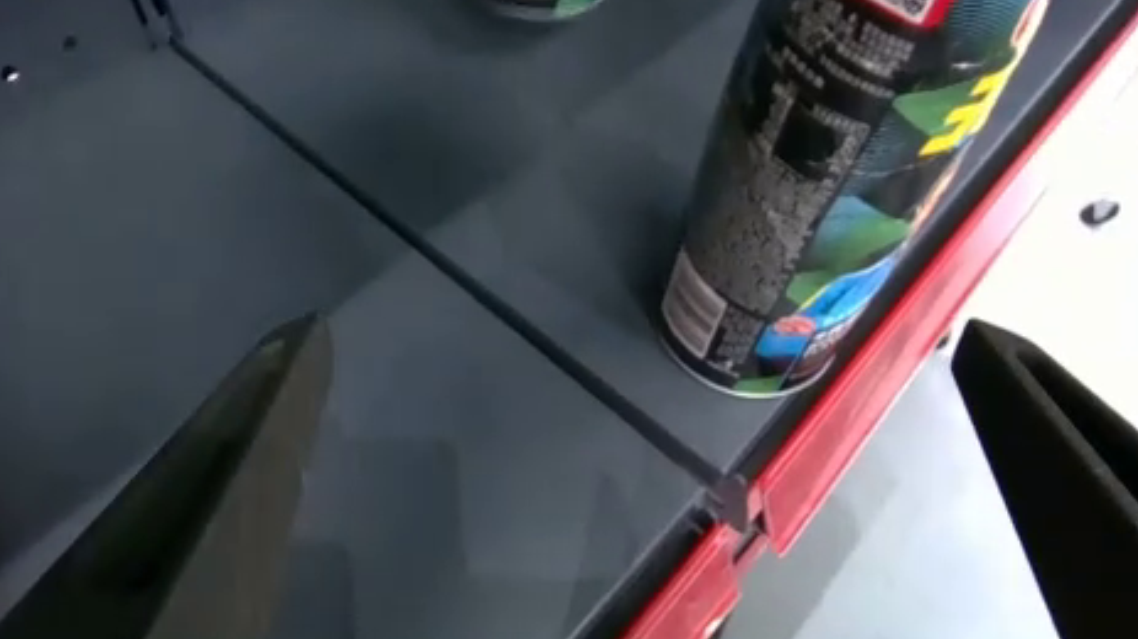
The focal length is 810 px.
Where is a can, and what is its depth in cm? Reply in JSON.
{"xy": [898, 13], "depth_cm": 15.6}
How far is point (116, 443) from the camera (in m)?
0.244
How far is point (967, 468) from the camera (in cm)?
120.5
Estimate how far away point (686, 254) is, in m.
0.251
